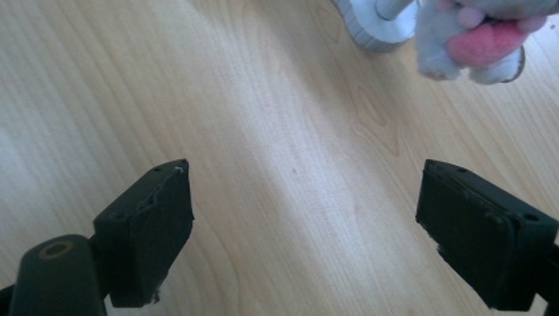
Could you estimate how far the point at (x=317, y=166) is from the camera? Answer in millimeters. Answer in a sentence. The distance between the lens and the point at (x=317, y=166) is 212 millimeters.
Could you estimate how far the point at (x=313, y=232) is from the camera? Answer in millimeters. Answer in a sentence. The distance between the lens and the point at (x=313, y=232) is 208 millimeters.
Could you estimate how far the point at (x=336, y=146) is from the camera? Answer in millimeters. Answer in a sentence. The distance between the lens and the point at (x=336, y=146) is 216 millimeters.
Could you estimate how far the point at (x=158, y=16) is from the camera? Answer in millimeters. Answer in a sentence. The distance between the lens and the point at (x=158, y=16) is 201 millimeters.
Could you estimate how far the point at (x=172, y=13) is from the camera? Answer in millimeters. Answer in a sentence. The distance between the lens and the point at (x=172, y=13) is 202 millimeters.
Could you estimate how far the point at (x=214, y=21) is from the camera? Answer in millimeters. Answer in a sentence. The distance between the lens and the point at (x=214, y=21) is 207 millimeters.
